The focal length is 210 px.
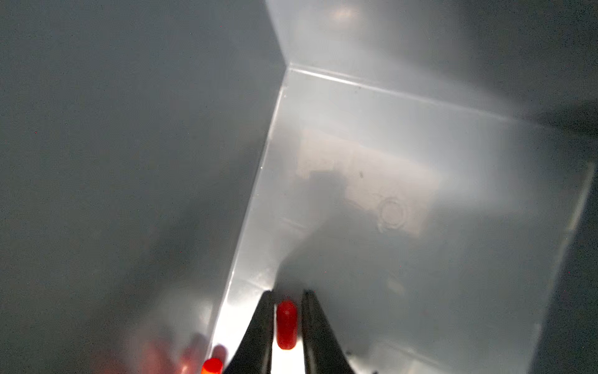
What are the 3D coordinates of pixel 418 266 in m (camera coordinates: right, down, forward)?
(0.054, 0.032, 0.088)

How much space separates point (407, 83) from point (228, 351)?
0.458 ft

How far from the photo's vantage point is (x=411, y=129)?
0.295 ft

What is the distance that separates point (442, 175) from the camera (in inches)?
3.44

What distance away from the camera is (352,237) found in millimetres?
93

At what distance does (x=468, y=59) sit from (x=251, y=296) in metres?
0.121

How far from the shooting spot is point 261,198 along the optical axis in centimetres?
10.2

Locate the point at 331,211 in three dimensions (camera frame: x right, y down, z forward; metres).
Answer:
(0.019, 0.012, 0.095)

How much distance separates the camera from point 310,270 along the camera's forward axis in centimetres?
9.6

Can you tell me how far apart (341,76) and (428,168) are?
0.053m

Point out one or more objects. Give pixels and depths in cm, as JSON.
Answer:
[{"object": "grey plastic bin", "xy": [485, 155], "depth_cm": 8.5}]

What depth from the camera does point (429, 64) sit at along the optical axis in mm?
73

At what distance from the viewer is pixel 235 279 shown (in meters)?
0.103

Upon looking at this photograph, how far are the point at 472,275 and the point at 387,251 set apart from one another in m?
0.033

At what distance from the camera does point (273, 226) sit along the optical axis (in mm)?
100
